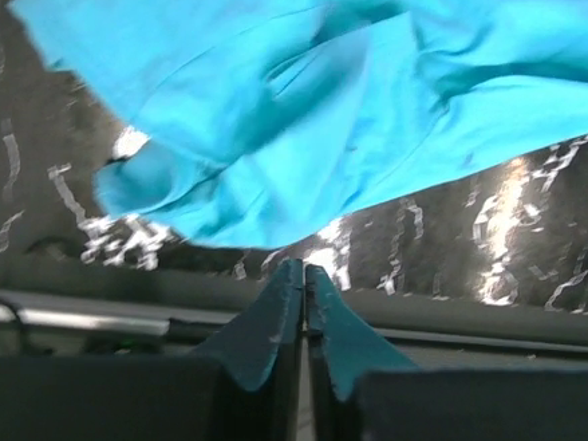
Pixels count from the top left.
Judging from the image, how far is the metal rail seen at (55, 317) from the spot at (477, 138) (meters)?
0.312
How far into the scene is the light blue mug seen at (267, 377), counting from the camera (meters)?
Not in the image.
